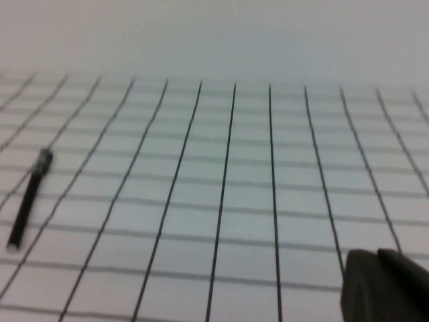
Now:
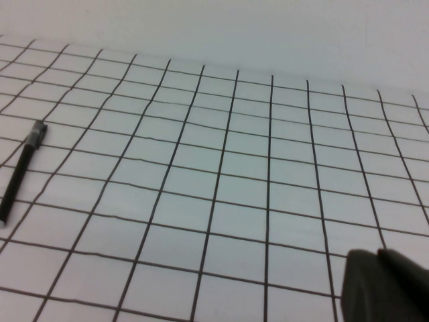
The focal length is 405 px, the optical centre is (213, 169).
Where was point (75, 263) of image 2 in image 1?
[88, 280]
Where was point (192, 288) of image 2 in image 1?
[205, 295]
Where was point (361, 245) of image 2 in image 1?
[372, 239]
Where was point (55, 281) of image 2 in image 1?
[69, 299]
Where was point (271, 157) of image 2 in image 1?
[275, 163]
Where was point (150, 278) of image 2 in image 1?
[162, 288]
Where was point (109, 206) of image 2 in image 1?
[118, 223]
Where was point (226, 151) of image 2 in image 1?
[229, 161]
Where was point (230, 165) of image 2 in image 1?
[235, 173]
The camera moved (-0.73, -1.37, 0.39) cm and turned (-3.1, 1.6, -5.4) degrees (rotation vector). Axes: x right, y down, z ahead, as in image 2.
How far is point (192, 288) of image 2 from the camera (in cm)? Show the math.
Match in image 1: (205, 295)
Lens distortion: small
Without the rotation = (205, 295) rotated by (3.1, -1.6, 5.4) degrees = (183, 270)
Parallax in y = 270 - 288 = -18 px
Pixels from centre = 270 - 169 = 101 px
Depth = (focal length * move down - pixels from centre * move ahead) / parallax = (405 * (-1.37) - 101 * 0.39) / (-18) = (-554.85 - 39.39) / (-18) = -594.24 / (-18) = 33.0 cm
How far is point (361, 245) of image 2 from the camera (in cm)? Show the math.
Match in image 1: (372, 239)
Lens distortion: small
Without the rotation = (372, 239) rotated by (3.1, -1.6, 5.4) degrees = (352, 230)
Parallax in y = 230 - 245 = -15 px
Pixels from centre = 230 - 169 = 61 px
Depth = (focal length * move down - pixels from centre * move ahead) / parallax = (405 * (-1.37) - 61 * 0.39) / (-15) = (-554.85 - 23.79) / (-15) = -578.64 / (-15) = 38.6 cm
